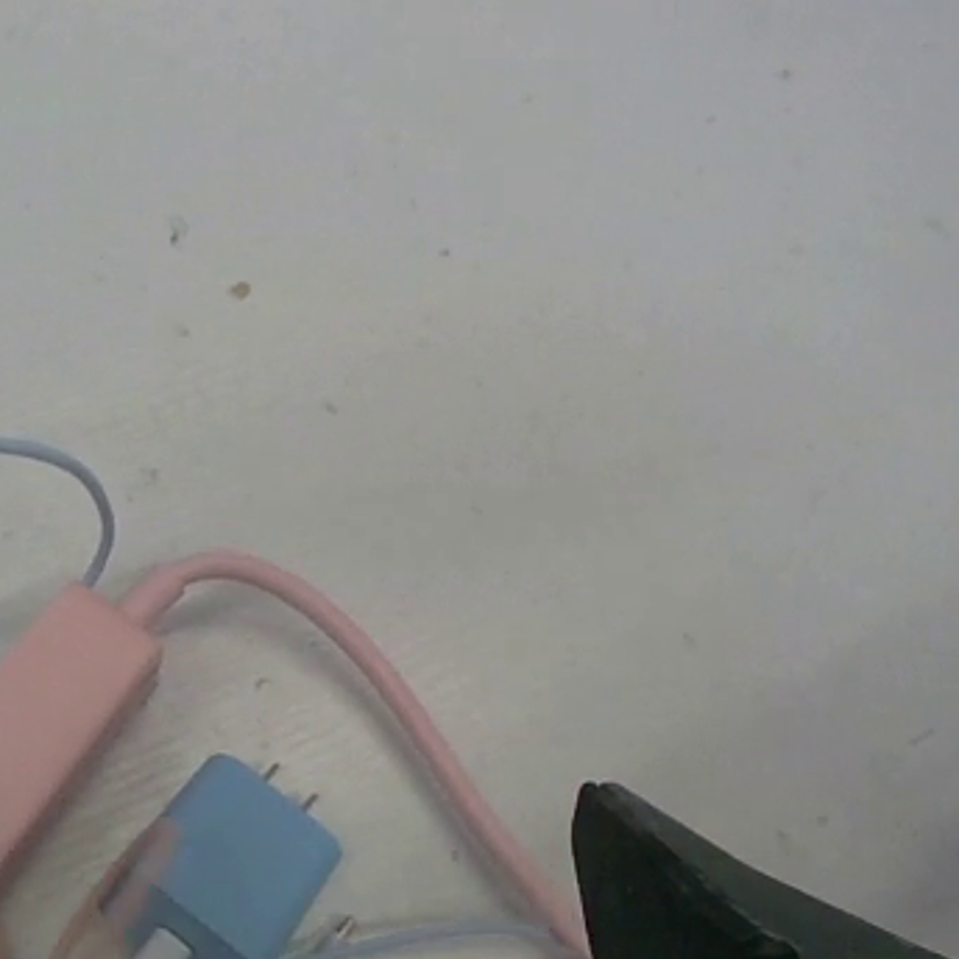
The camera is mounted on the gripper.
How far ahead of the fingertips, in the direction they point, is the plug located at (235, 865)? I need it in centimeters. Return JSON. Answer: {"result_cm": 4.3}
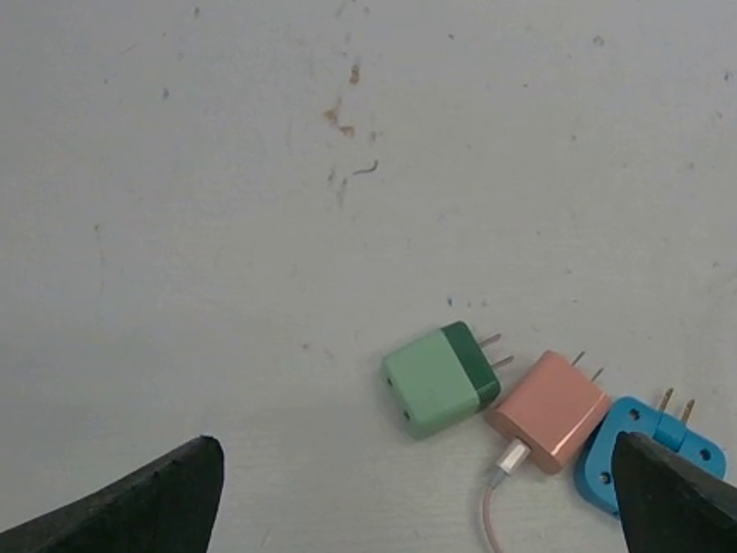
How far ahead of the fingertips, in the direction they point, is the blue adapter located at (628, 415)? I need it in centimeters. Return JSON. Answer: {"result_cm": 10.6}
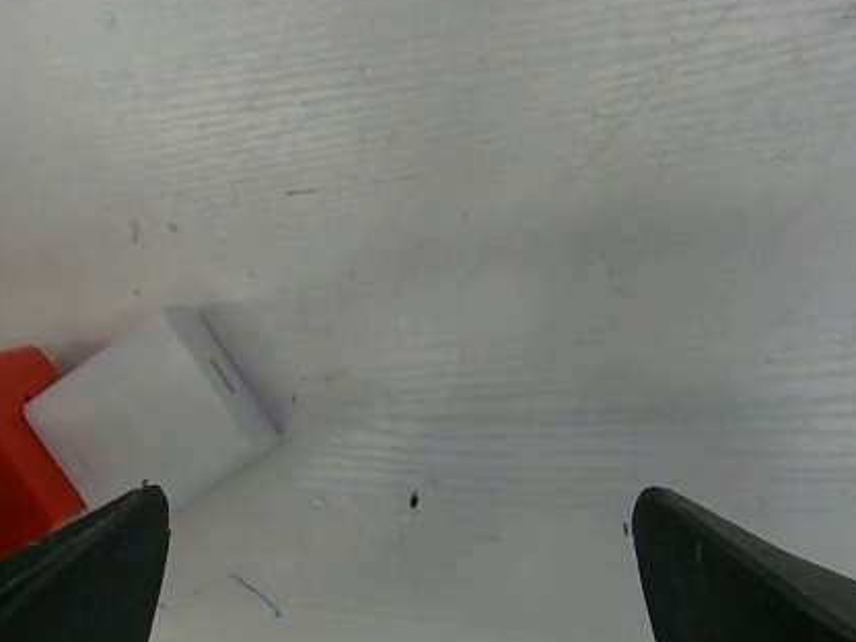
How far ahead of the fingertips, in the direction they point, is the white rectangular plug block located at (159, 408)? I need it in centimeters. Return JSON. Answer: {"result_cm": 7.5}
